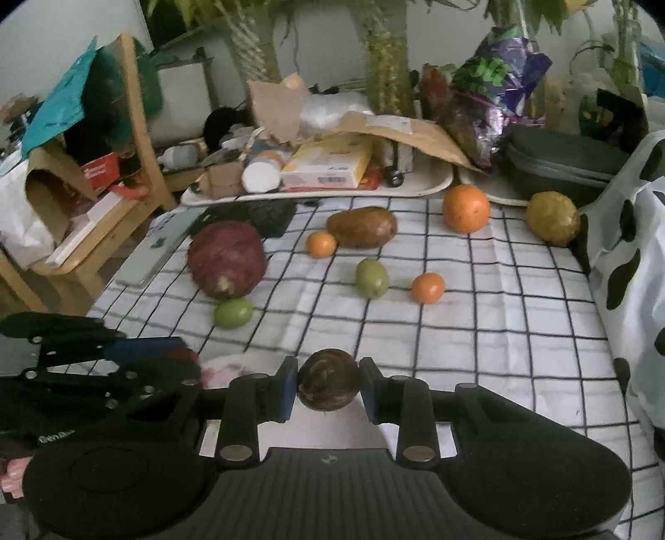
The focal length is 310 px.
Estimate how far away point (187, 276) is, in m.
0.348
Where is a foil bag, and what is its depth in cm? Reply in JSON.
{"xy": [495, 96], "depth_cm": 29.5}
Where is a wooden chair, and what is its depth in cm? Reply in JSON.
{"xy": [137, 137], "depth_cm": 67.7}
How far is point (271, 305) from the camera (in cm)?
28.9
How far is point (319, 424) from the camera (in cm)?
19.2
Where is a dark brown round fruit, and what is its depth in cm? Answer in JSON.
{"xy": [328, 384], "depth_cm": 12.0}
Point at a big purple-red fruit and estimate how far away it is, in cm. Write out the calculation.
Pixel: (227, 260)
Opposite edges: (216, 222), (236, 297)
Size in pixels = sqrt((236 - 216)^2 + (297 - 222)^2) = 78 px
Physical size: about 7.2 cm
Depth = focal length * physical size / size in pixels = 310 * 7.2 / 78 = 28.6 cm
